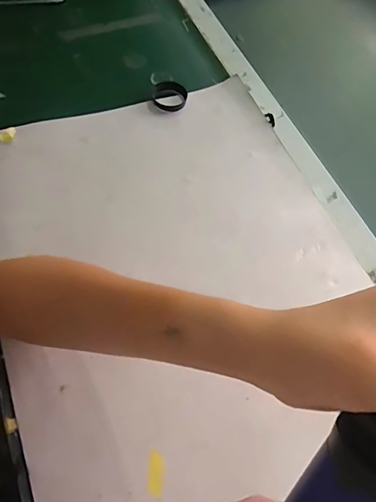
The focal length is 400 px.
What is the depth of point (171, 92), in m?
0.499
